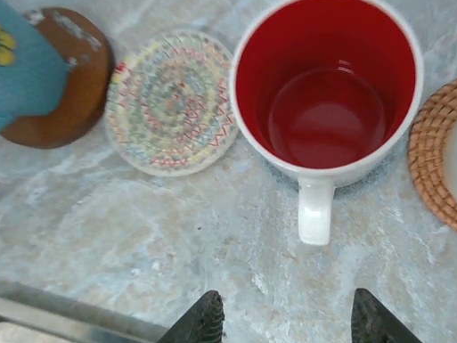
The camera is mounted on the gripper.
| tool-frame move to the round woven coaster located at 170,125 | left 8 cm, then up 0 cm, then forward 17 cm |
| lateral and vertical gripper move to the blue flowered cup located at 29,71 | left 16 cm, then up 4 cm |
| horizontal and vertical fingertip correction for the red-lined cup located at 326,71 | right 3 cm, then up 4 cm |
| the red-lined cup located at 326,71 forward separation from fingertips along the tool axis | 16 cm |
